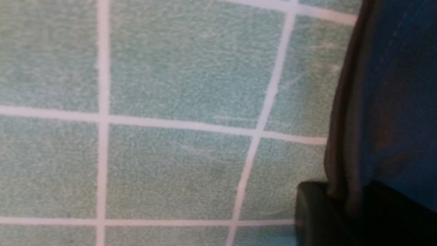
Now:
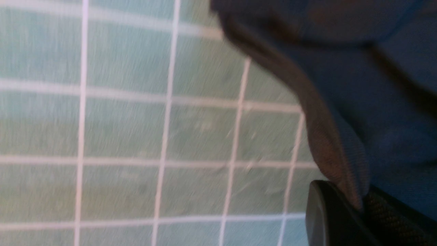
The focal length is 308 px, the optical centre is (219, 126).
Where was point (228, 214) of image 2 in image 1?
hidden
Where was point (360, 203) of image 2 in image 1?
on the gripper
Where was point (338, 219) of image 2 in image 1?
on the gripper
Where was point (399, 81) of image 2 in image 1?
out of view
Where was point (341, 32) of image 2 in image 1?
out of view
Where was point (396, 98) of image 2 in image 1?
out of view
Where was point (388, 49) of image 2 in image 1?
out of view
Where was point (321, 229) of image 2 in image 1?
on the gripper
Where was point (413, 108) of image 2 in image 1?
out of view
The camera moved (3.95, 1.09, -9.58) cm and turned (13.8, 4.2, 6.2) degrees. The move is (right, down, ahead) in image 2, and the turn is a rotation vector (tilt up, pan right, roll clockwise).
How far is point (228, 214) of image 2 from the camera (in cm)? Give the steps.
Match in image 1: hidden, so can't triangulate
Depth by eye ~ 21.9 cm
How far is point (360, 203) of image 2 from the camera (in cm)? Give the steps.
Match in image 1: it moves with the camera, so can't triangulate
Depth by eye ~ 10.4 cm
